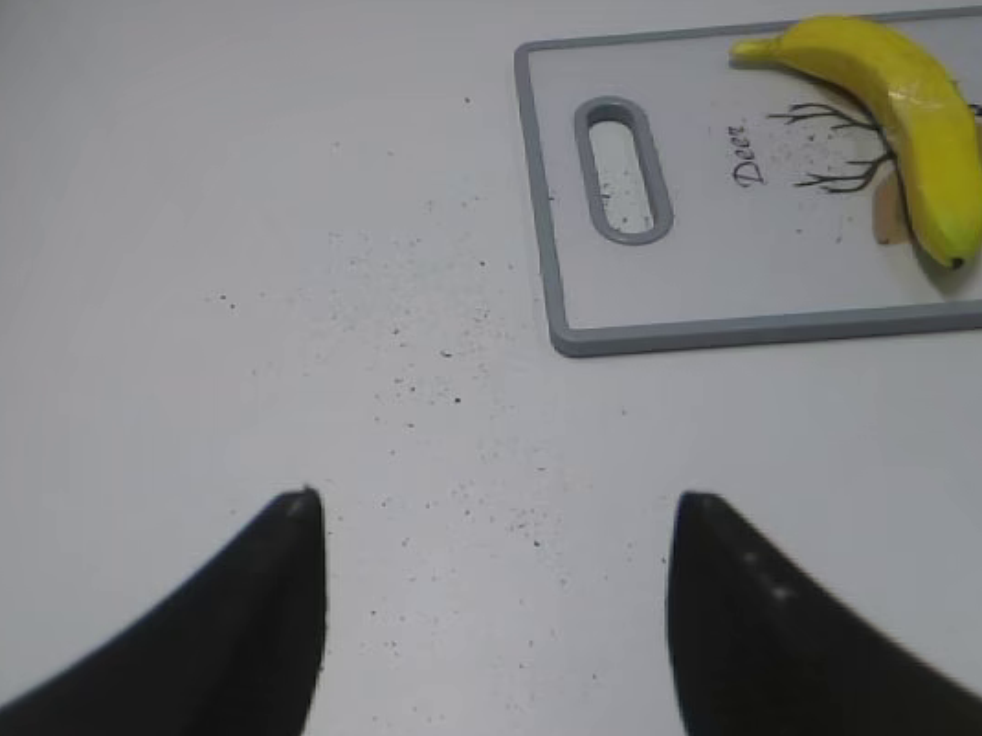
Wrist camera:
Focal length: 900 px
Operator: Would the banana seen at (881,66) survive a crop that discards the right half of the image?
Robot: no
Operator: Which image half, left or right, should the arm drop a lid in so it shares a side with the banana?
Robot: right
